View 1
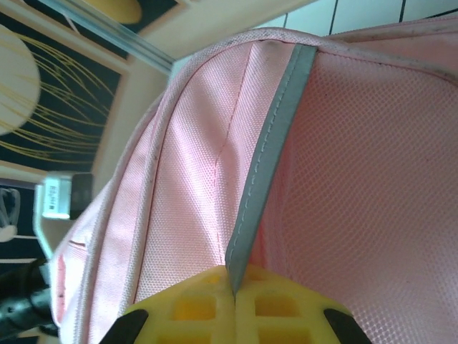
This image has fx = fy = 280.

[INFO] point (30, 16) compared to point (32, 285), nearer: point (32, 285)
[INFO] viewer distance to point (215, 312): 6 centimetres
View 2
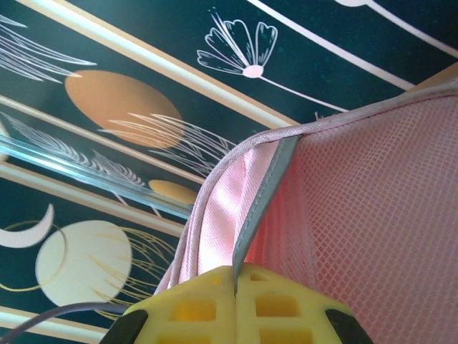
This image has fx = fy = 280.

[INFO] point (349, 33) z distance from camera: 29 centimetres
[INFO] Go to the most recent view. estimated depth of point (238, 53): 35 centimetres
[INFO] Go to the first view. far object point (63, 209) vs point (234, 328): point (63, 209)
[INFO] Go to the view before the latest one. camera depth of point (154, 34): 74 centimetres
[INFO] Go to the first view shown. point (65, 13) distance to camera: 68 centimetres
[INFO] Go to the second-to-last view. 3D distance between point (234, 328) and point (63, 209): 23 centimetres
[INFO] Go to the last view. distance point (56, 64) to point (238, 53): 31 centimetres
